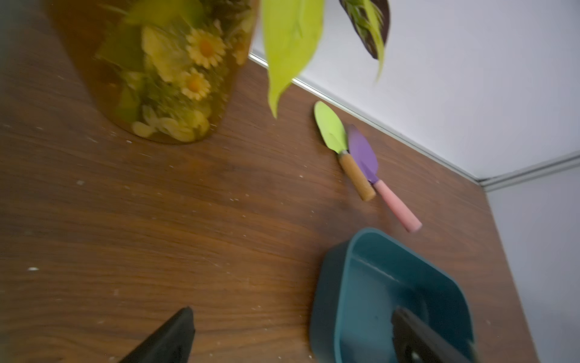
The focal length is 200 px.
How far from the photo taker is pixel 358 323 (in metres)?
0.277

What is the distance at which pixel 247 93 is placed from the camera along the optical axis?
31.0 cm

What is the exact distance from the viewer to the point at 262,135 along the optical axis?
30.0 centimetres

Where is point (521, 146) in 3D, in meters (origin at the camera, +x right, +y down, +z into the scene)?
(0.589, -0.123, 0.517)

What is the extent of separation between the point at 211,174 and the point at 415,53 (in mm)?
375

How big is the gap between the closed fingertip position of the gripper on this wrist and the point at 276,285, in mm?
156

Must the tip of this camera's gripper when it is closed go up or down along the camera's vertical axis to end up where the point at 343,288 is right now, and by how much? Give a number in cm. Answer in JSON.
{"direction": "down", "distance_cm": 3.8}

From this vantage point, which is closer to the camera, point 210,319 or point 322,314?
point 210,319

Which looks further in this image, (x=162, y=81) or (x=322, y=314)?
(x=322, y=314)

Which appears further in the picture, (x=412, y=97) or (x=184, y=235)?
(x=412, y=97)

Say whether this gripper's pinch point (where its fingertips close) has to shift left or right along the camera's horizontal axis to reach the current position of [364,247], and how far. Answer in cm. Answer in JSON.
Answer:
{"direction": "right", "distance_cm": 10.6}

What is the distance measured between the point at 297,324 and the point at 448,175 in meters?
0.578

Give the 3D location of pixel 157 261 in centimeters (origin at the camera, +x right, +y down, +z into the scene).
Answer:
(-12.8, 5.7, 19.5)

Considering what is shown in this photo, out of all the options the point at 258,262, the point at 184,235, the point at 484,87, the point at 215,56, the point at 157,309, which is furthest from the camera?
the point at 484,87

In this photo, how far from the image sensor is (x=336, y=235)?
0.309m

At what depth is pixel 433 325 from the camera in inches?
12.70

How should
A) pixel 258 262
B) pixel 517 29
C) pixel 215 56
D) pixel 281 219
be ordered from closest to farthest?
pixel 215 56 → pixel 258 262 → pixel 281 219 → pixel 517 29

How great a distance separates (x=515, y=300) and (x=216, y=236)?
793mm

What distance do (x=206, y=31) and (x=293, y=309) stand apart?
26.0 cm

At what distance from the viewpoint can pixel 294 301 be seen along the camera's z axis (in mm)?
248

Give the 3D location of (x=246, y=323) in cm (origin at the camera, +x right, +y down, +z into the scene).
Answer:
(-4.6, 12.4, 21.6)

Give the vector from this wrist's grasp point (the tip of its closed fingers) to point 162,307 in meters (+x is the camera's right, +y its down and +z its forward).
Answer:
(-0.117, 0.044, 0.092)

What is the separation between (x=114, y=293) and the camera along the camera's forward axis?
174mm

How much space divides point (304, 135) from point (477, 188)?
65.0 cm

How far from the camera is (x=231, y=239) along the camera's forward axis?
9.25 inches

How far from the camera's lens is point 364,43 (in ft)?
0.571

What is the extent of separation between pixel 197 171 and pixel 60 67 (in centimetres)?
15.9
